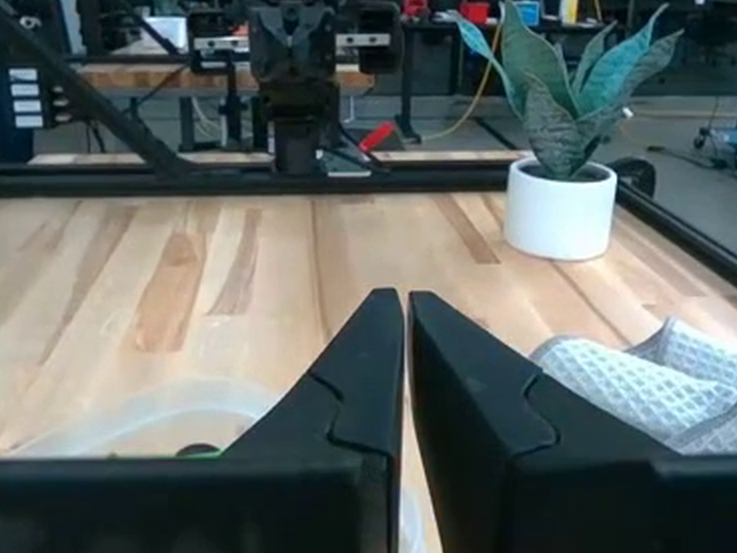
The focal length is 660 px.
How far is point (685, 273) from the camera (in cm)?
57.5
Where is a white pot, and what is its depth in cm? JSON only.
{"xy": [557, 217], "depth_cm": 59.2}
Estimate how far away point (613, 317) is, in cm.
50.0
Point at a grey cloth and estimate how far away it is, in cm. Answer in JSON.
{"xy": [683, 387], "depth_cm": 34.4}
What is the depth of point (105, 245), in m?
0.613
